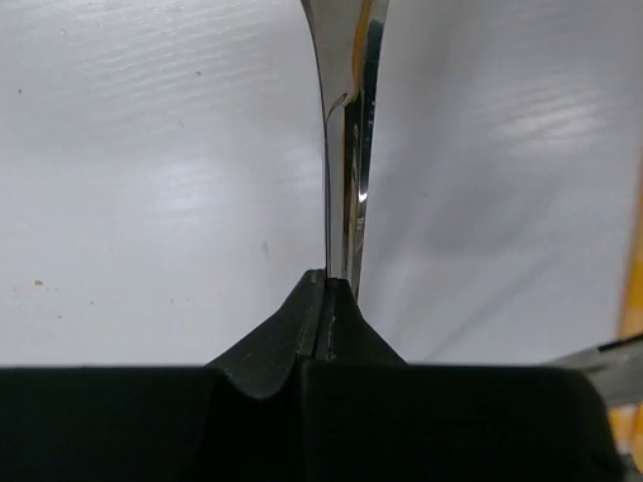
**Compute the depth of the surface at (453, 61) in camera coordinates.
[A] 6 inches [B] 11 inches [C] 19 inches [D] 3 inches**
[A] 6 inches

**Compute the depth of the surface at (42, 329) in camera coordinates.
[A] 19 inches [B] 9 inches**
[B] 9 inches

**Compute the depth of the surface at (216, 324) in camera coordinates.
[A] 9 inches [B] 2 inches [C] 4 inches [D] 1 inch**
[A] 9 inches

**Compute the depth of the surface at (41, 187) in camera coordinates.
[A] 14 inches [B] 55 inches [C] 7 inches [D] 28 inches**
[C] 7 inches

